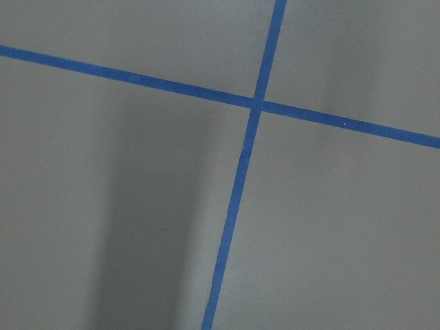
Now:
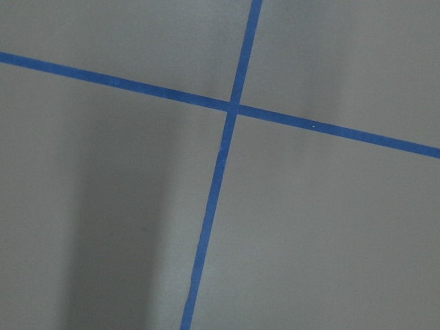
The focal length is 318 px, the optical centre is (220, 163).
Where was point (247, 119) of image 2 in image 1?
[272, 117]
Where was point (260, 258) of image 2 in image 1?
[284, 264]
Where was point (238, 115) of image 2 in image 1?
[262, 112]
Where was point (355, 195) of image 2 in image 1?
[391, 199]
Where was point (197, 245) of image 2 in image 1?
[218, 248]
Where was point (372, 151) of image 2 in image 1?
[411, 151]
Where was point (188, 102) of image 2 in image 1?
[209, 98]
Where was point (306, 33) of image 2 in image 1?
[338, 22]
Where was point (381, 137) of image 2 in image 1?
[421, 135]
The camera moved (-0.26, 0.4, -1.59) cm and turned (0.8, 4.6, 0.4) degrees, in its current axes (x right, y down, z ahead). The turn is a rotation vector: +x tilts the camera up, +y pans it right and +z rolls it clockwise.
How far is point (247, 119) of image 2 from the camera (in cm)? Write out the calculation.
Same point in image 1: (272, 117)
Lens distortion: small
Corrected for the turn = (272, 117) rotated by (-0.8, -4.6, -0.4) degrees = (246, 122)
Parallax in y = 122 - 119 = 3 px, too small to triangulate
Depth: about 32.0 cm
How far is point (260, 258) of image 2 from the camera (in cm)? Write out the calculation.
Same point in image 1: (284, 264)
Lens distortion: small
Corrected for the turn = (284, 264) rotated by (-0.8, -4.6, -0.4) degrees = (259, 267)
Parallax in y = 267 - 258 = 9 px, too small to triangulate
Depth: about 32.7 cm
